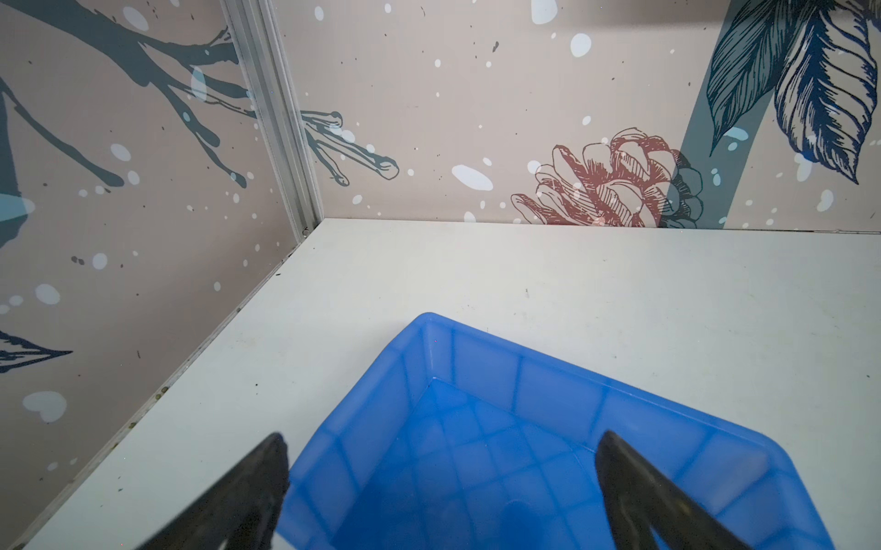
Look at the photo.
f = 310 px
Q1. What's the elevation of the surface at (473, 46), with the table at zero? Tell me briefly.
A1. It's 0.201 meters up.

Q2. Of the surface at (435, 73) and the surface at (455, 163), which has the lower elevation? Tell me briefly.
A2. The surface at (455, 163) is lower.

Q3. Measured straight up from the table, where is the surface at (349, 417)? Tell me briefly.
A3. Its height is 0.060 meters.

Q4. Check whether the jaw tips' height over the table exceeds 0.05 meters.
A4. yes

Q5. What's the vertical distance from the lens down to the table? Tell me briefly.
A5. It's 0.210 meters up.

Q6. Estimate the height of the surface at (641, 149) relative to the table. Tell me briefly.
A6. Its height is 0.083 meters.

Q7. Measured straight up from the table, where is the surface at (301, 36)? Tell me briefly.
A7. Its height is 0.220 meters.

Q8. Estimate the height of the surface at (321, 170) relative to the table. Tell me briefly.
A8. Its height is 0.058 meters.

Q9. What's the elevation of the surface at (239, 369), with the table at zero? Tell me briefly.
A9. It's 0.000 meters up.

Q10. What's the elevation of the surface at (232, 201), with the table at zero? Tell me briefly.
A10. Its height is 0.064 meters.

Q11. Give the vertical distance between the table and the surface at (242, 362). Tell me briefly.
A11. Its height is 0.000 meters.

